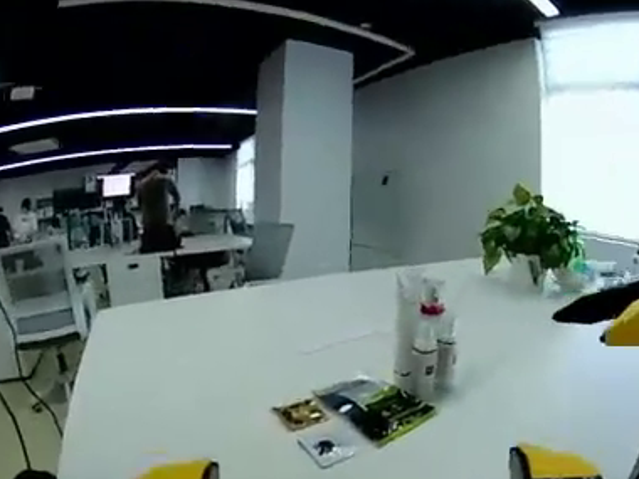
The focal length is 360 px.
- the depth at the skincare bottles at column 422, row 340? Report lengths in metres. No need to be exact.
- around 0.47 m
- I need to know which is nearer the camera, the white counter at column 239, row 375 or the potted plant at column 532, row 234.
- the white counter
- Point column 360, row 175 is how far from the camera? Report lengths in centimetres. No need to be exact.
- around 420 cm
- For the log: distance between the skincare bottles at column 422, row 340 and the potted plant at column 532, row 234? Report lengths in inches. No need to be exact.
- around 32 in
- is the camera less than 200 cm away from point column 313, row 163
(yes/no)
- no
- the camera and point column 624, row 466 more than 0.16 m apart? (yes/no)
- yes
